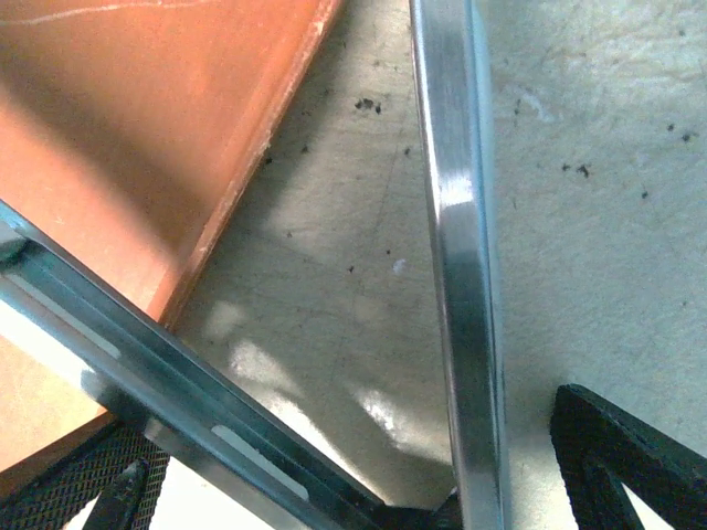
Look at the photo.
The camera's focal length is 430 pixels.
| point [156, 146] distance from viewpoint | 95 mm. |
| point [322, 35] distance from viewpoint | 85 mm. |
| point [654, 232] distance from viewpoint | 86 mm. |
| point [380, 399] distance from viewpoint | 100 mm. |
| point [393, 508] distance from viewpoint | 103 mm. |
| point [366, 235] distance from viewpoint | 93 mm. |
